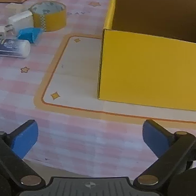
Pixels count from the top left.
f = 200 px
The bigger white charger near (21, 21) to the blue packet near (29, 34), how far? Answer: 5.1 cm
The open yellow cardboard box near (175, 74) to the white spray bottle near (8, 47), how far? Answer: 28.9 cm
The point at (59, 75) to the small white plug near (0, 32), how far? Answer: 18.3 cm
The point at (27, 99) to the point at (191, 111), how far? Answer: 25.7 cm
